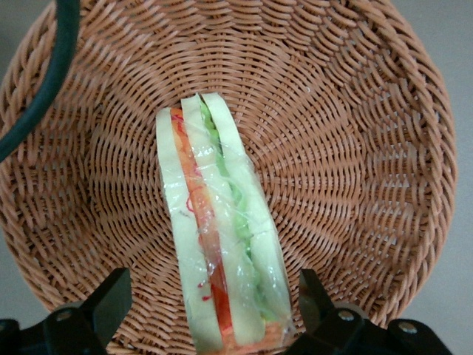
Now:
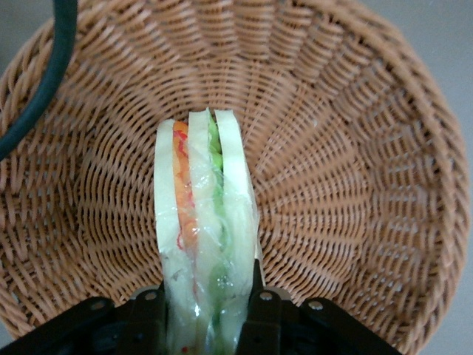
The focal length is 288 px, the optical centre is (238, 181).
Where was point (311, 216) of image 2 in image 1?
[309, 178]
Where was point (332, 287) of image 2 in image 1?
[331, 247]
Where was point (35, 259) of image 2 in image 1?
[53, 227]
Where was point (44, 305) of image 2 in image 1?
[64, 269]
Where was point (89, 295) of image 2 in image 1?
[104, 263]
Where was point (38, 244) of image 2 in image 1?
[54, 214]
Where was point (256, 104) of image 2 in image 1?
[251, 73]
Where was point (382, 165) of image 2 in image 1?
[374, 126]
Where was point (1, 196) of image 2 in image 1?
[20, 167]
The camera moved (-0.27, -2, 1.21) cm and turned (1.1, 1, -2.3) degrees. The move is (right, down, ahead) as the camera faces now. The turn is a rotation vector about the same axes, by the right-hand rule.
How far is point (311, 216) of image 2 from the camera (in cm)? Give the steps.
In image 1: (309, 178)
Lens distortion: small
Without the rotation = (309, 178) rotated by (-1.1, -1, 2.3) degrees = (304, 186)
Disparity in y = 186 − 216 = -30 px
Pixels from centre = 186 − 181 = 5 px
Depth = (focal length × move down − pixels from centre × move ahead) ÷ disparity = (288 × (-2) − 5 × 1.21) ÷ (-30) = (-576 − 6.05) ÷ (-30) = -582.05 ÷ (-30) = 19.4 cm
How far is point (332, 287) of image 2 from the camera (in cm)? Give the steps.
In image 1: (331, 247)
Lens distortion: small
Without the rotation = (331, 247) rotated by (-1.1, -1, 2.3) degrees = (323, 256)
Disparity in y = 256 − 287 = -31 px
Pixels from centre = 256 − 181 = 75 px
Depth = (focal length × move down − pixels from centre × move ahead) ÷ disparity = (288 × (-2) − 75 × 1.21) ÷ (-31) = (-576 − 90.75) ÷ (-31) = -666.75 ÷ (-31) = 21.5 cm
